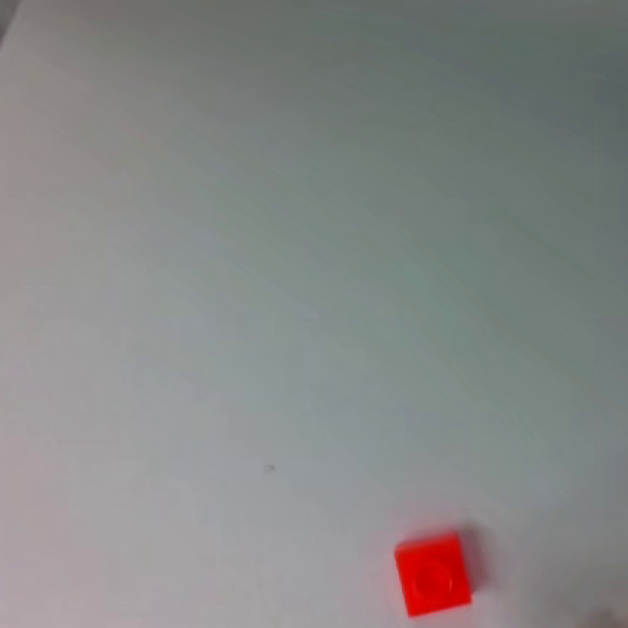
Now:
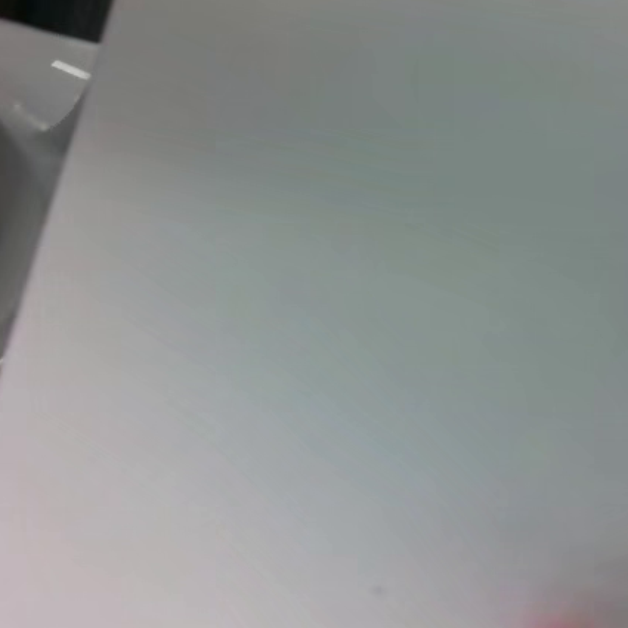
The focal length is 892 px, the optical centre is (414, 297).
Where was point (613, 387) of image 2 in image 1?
[526, 300]
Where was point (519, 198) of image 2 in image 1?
[456, 108]
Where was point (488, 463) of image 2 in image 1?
[396, 360]
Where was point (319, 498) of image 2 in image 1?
[228, 378]
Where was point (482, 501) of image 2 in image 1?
[385, 396]
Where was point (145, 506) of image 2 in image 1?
[56, 367]
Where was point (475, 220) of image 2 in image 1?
[411, 125]
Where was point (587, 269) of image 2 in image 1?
[514, 184]
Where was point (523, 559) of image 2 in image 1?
[419, 455]
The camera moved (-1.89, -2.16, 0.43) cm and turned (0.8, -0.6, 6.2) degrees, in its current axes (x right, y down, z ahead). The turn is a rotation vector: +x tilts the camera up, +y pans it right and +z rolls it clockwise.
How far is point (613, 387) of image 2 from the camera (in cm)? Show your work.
Same point in image 1: (526, 300)
Lens distortion: small
Corrected for the turn = (526, 300) rotated by (-0.8, 0.6, -6.2) degrees = (536, 300)
Disparity in y = 300 - 387 = -87 px
Pixels from centre = 300 - 297 = 3 px
Depth = (focal length * move down - pixels from centre * move ahead) / disparity = (892 * (-2.16) - 3 * 0.43) / (-87) = (-1926.72 - 1.29) / (-87) = -1928.01 / (-87) = 22.2 cm
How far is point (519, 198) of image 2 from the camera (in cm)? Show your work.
Same point in image 1: (456, 108)
Lens distortion: small
Corrected for the turn = (456, 108) rotated by (-0.8, 0.6, -6.2) degrees = (445, 117)
Disparity in y = 117 - 198 = -81 px
Pixels from centre = 117 - 297 = -180 px
Depth = (focal length * move down - pixels from centre * move ahead) / disparity = (892 * (-2.16) - (-180) * 0.43) / (-81) = (-1926.72 - (-77.4)) / (-81) = -1849.32 / (-81) = 22.8 cm
